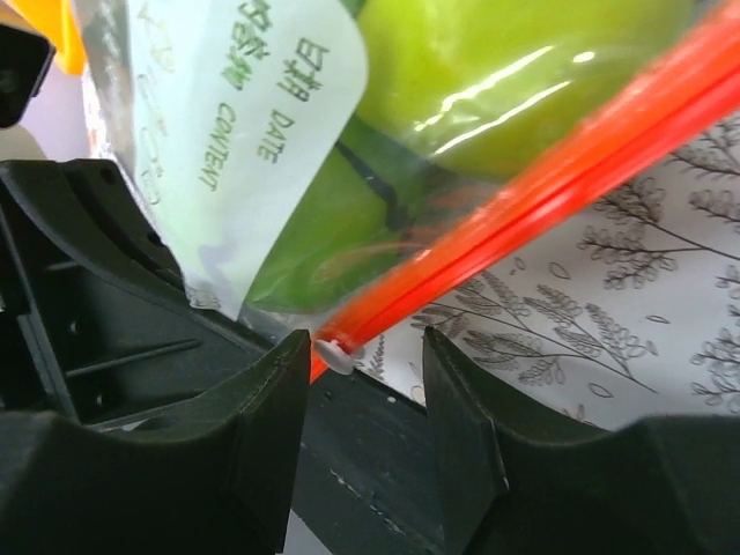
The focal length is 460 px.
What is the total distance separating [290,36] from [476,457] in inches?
3.09

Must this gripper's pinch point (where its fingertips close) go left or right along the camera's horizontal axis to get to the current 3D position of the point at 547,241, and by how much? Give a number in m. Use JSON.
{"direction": "right", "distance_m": 0.055}

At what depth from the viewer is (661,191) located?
11.3 centimetres

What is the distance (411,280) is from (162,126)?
6.9cm

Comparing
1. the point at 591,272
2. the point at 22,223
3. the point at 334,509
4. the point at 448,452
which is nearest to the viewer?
the point at 448,452

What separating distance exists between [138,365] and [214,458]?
0.135 meters

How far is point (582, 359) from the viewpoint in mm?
134

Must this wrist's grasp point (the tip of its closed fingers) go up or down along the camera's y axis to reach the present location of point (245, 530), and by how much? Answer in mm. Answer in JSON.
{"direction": "down", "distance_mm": 21}

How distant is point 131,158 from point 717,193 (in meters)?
0.148

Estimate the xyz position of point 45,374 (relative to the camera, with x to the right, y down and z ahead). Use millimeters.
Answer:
(-118, 33, 163)

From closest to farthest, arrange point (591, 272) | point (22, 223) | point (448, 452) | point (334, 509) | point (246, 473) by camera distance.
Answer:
point (246, 473) < point (448, 452) < point (591, 272) < point (22, 223) < point (334, 509)

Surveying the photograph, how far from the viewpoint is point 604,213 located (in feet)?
0.407

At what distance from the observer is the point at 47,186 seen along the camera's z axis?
15.8cm

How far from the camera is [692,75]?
67 mm

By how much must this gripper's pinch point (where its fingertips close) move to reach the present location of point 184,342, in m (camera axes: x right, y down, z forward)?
(-0.068, 0.003, 0.019)

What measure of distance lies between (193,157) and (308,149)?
0.030 meters

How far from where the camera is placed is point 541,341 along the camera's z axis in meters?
0.144

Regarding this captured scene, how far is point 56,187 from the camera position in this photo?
6.36 inches

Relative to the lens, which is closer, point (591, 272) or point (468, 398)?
point (468, 398)

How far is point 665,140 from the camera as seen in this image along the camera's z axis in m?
0.073

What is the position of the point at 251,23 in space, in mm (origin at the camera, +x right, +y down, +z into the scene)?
(-21, -46, 80)

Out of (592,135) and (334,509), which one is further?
(334,509)

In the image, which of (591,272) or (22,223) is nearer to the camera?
(591,272)

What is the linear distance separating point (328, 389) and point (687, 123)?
20.5cm

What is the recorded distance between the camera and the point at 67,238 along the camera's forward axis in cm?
15.5

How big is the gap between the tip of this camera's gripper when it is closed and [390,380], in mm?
59

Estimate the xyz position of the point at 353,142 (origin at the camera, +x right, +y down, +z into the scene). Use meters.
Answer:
(-0.004, -0.029, 0.093)
